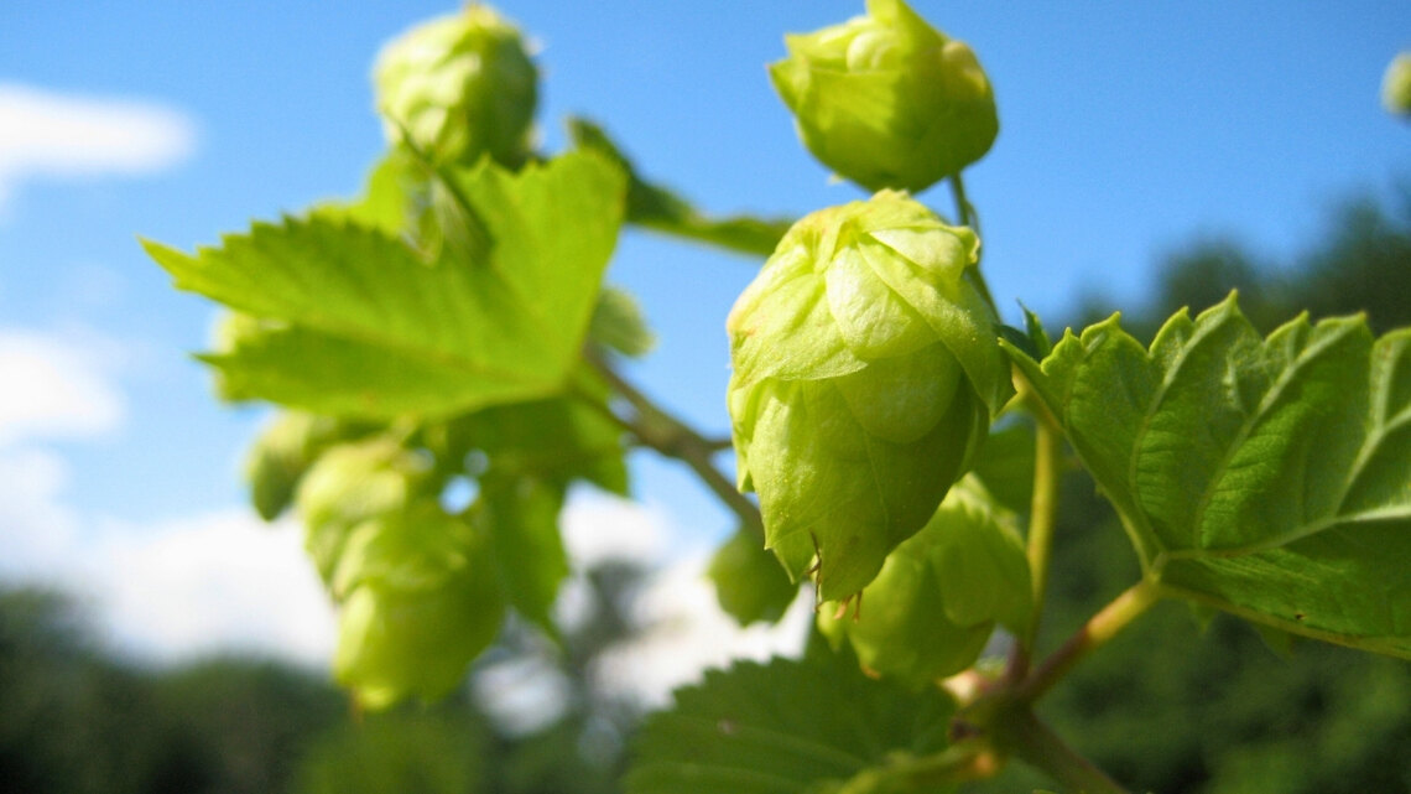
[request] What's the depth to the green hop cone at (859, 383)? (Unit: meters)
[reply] Depth: 0.119 meters.
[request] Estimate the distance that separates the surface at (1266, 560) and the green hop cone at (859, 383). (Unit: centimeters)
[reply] Around 4.7 centimeters, point to point.
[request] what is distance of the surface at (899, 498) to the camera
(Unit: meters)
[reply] 0.121 meters, roughly.
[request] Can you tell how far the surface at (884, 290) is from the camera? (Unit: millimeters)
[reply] Estimated at 120 millimeters.
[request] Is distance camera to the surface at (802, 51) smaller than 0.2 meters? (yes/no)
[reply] Yes.
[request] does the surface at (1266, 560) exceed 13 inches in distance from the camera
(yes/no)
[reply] No.
